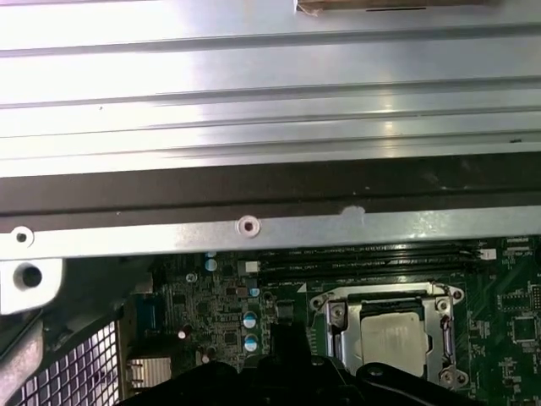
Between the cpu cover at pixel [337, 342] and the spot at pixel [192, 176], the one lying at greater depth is the cpu cover at pixel [337, 342].
